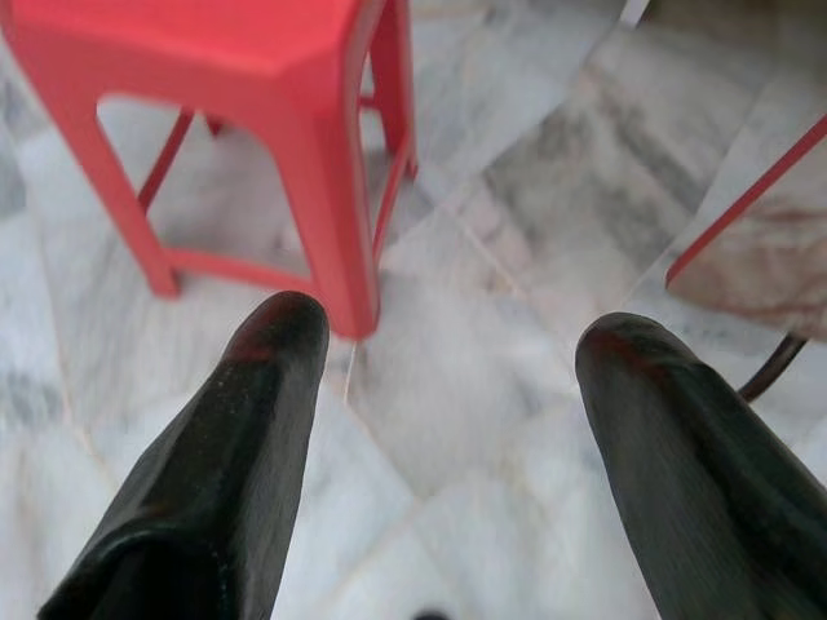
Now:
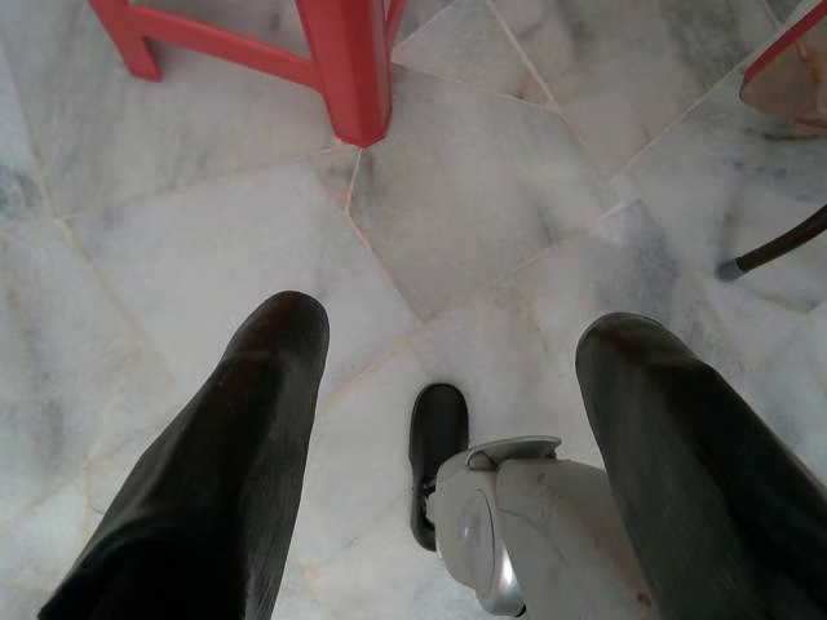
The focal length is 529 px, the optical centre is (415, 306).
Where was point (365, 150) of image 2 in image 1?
[358, 344]
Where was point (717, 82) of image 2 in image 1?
[653, 264]
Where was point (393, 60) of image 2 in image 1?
[380, 267]
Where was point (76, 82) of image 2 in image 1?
[106, 304]
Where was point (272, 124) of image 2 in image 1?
hidden
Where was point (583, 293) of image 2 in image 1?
[569, 459]
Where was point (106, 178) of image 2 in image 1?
[125, 386]
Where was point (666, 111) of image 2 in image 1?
[615, 291]
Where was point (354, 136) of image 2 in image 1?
[349, 331]
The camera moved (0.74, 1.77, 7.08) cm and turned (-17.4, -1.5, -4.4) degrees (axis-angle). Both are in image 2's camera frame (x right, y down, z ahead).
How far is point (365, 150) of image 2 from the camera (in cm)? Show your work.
Match in image 1: (358, 344)
Lens distortion: small
Corrected for the turn = (358, 344) rotated by (17.4, 1.5, 4.4) degrees = (374, 177)
Shift in y = 177 - 150 = 27 px
Pixels from centre = 177 - 306 = -129 px
Depth = (focal length * move down - pixels from centre * move ahead) / shift = (529 * 1.77 - (-129) * 7.08) / 27 = (936.33 - (-913.32)) / 27 = 1849.65 / 27 = 68.5 cm
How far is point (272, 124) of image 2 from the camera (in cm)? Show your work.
Match in image 1: hidden, so can't triangulate
Depth ≈ 67.0 cm
